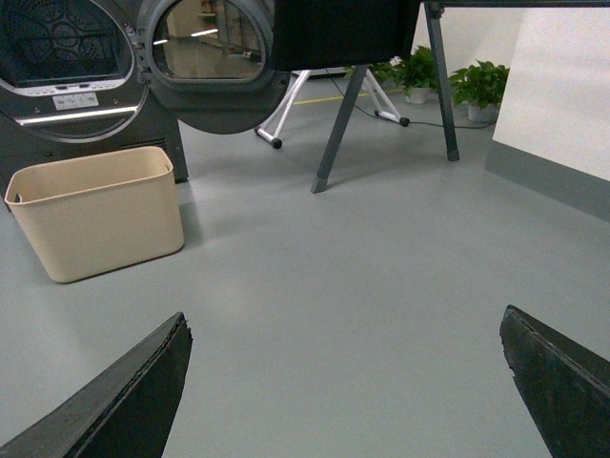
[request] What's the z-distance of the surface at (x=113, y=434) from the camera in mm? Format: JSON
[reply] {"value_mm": 68}
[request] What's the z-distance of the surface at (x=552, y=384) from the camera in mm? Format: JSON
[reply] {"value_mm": 81}
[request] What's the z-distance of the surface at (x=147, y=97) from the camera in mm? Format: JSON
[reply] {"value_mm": 1242}
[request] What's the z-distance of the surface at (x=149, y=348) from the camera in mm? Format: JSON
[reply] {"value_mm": 82}
